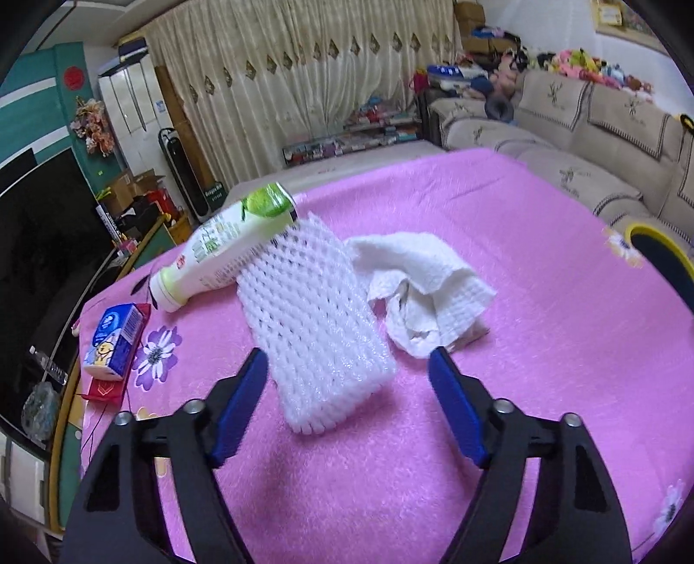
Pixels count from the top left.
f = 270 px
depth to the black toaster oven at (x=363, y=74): Black toaster oven not found.
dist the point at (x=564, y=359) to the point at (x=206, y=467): 182 millimetres.
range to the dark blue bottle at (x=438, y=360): Not visible.
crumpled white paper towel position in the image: (x=427, y=286)
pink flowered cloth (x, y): (x=520, y=303)
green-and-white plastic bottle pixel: (x=226, y=247)
